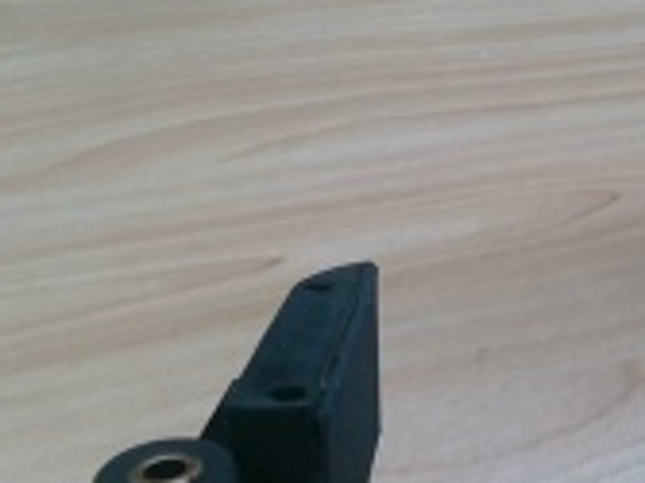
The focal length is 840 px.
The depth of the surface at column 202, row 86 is 11 inches.
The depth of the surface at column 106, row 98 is 11 inches.
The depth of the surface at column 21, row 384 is 8 inches.
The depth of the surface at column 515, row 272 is 9 inches.
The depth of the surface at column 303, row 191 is 10 inches.
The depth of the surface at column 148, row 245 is 9 inches.
